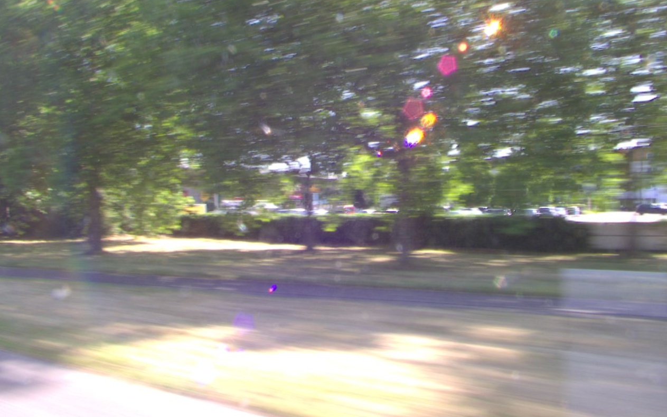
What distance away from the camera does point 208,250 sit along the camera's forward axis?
2740 cm

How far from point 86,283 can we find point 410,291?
23.9 feet

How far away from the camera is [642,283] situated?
12.0 m

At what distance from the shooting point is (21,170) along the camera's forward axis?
19732 mm

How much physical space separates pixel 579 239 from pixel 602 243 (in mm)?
969

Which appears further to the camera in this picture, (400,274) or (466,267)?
(466,267)

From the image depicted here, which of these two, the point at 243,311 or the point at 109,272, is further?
the point at 109,272

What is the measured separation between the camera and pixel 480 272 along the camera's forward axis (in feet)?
51.8

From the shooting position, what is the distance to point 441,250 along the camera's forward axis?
25.3 m

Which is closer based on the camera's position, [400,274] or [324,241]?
[400,274]

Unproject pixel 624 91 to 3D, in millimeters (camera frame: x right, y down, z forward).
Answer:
(8128, -3142, 14730)

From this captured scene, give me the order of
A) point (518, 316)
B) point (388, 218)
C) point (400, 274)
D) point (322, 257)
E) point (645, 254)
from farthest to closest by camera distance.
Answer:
point (388, 218) > point (322, 257) > point (645, 254) > point (400, 274) > point (518, 316)

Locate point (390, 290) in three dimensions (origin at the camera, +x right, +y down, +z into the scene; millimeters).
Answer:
(1240, 1728, 11316)

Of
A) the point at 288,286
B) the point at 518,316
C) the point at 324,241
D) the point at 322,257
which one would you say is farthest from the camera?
the point at 324,241

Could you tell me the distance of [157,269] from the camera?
15.2 metres

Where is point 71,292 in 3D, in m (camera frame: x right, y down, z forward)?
(-5.34, 1.63, 10.40)

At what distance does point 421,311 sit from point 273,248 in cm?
2136

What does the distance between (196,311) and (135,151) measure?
1531 centimetres

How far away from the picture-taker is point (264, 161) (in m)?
13.1

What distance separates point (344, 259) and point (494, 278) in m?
8.40

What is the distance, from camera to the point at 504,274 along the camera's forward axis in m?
15.0

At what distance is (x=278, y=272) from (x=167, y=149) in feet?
32.2

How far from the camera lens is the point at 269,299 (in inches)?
374
